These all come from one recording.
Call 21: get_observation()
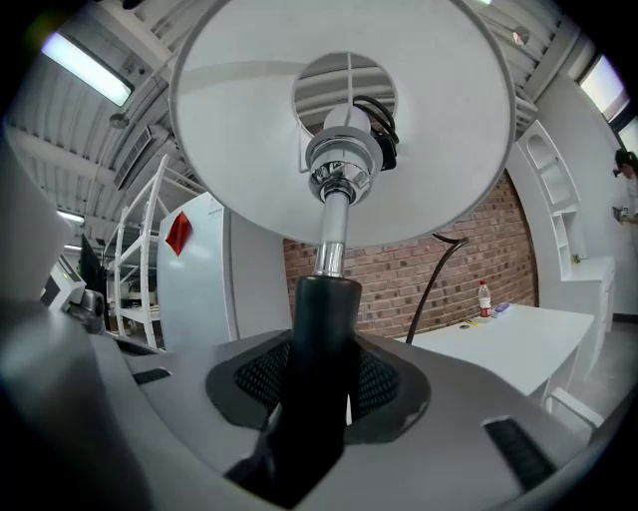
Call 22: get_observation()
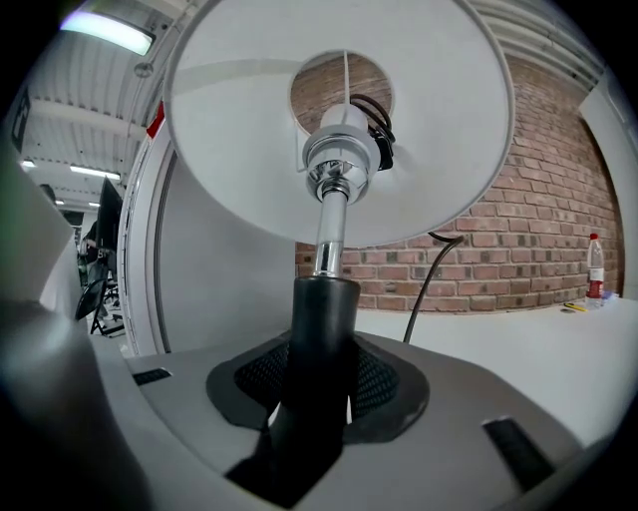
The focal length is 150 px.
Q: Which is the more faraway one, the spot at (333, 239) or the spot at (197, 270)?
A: The spot at (197, 270)
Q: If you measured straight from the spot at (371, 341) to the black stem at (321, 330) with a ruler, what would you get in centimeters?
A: 3.1 centimetres
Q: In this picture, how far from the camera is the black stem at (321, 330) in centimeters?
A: 7.2 centimetres
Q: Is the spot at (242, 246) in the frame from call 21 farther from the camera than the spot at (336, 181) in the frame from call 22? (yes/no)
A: Yes
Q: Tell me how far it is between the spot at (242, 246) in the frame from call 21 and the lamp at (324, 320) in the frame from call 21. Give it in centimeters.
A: 58.6 centimetres
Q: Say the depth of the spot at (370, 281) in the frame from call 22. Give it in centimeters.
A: 56.1 centimetres
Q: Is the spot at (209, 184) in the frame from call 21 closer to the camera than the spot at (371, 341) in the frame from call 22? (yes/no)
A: No
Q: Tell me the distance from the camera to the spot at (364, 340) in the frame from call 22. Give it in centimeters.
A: 7.8 centimetres
